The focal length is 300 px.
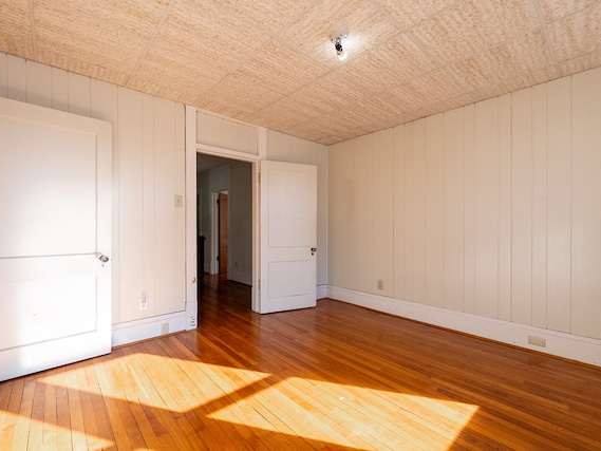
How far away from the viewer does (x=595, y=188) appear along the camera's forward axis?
265 cm

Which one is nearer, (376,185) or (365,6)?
(365,6)

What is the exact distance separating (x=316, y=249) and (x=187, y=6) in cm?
342

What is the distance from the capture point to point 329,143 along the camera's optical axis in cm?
495

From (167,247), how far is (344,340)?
2.18 m

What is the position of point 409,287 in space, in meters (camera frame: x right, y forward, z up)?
(1.43, 3.96, -0.82)

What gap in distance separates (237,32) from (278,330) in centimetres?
293

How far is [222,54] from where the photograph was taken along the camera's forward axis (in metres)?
2.44

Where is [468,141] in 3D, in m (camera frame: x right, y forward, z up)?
(1.91, 3.44, 0.96)

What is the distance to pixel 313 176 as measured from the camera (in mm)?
4547

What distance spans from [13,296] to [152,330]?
123 centimetres

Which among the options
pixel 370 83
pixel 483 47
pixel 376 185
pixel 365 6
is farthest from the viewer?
pixel 376 185

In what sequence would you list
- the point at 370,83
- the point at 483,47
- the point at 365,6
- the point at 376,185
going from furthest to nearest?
the point at 376,185
the point at 370,83
the point at 483,47
the point at 365,6

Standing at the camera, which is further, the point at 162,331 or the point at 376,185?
the point at 376,185

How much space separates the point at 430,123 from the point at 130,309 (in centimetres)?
404

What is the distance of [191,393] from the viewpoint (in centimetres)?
213

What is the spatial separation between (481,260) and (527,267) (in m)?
0.42

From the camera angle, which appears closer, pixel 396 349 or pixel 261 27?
pixel 261 27

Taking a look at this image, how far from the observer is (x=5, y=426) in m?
1.74

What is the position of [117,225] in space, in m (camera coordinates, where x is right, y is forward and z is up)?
(-1.82, 2.95, 0.00)

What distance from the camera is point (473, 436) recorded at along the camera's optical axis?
1725mm

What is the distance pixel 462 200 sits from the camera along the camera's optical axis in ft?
11.5

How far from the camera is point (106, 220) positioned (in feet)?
8.95
